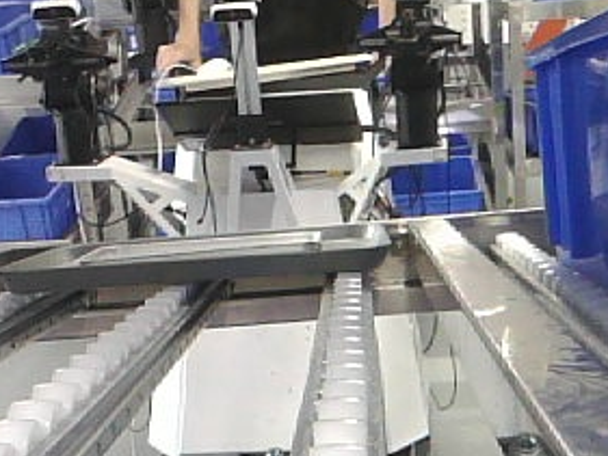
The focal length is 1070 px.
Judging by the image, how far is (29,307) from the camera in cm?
90.9

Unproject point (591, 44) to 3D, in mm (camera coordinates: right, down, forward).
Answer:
(190, -121, 698)

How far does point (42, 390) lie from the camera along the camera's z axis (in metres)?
0.535

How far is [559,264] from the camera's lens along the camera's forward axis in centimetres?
79.8

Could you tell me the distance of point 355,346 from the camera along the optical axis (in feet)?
1.948

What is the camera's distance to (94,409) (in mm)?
542

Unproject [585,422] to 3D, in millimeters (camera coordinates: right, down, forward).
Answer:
(103, 71, 379)

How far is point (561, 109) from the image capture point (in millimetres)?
819

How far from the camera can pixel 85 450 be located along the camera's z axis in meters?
0.493

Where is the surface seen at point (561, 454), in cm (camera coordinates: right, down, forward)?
(8.6, 7.6, 34.8)

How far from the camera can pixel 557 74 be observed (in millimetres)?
818

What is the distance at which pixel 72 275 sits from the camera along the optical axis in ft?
3.077
